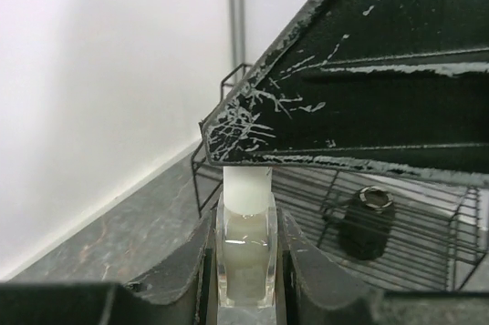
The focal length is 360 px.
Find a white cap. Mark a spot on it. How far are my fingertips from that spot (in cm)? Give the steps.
Where the fingertips would meet: at (250, 219), depth ≈ 14.9 cm
White cap: at (245, 183), depth ≈ 11.3 cm
Forward = object depth − fingertip depth = 11.3 − 14.9 = -3.6 cm
Right of the fingertips ≈ -0.1 cm
Down from the fingertips ≈ -1.6 cm
Total distance = √(forward² + right² + down²) = √((-3.6)² + (-0.1)² + (-1.6)²) = 3.9 cm
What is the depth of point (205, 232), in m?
0.127
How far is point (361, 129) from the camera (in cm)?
9.0
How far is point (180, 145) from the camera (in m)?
0.850
